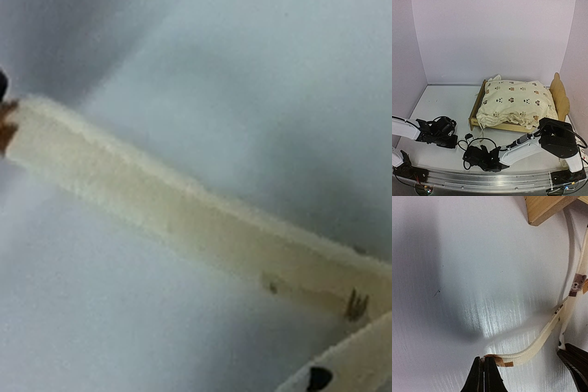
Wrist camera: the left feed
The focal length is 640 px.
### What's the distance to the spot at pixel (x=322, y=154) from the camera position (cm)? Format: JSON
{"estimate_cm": 12.8}

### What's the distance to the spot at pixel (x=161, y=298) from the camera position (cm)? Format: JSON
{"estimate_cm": 11.9}

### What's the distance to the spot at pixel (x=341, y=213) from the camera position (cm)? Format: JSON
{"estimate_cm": 12.2}

